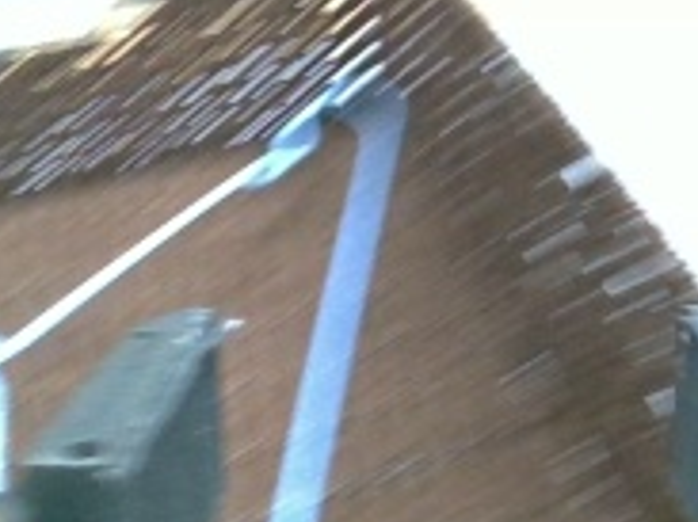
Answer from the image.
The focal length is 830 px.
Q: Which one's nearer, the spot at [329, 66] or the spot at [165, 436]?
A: spot at [165, 436]
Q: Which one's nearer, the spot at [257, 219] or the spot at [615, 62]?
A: spot at [257, 219]
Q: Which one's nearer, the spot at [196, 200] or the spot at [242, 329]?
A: spot at [242, 329]
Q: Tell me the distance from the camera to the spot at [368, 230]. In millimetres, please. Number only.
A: 349
